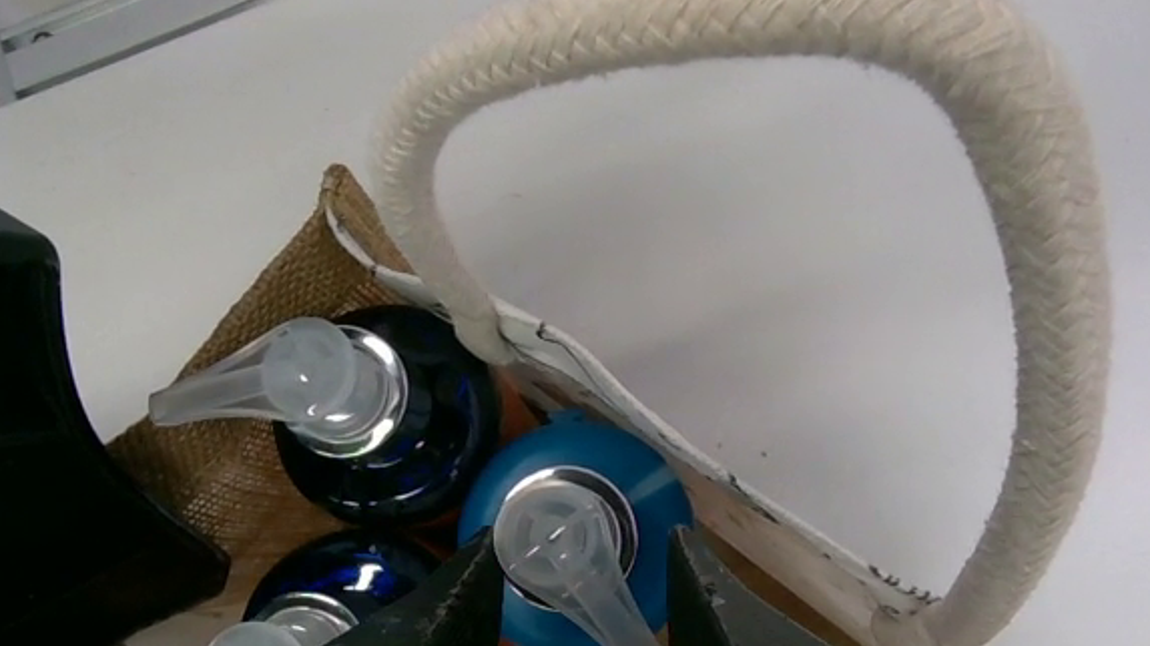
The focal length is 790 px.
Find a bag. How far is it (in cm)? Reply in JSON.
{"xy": [890, 9], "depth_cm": 6.3}
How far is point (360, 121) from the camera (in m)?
0.344
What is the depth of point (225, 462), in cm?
19.4
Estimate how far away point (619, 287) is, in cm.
32.6
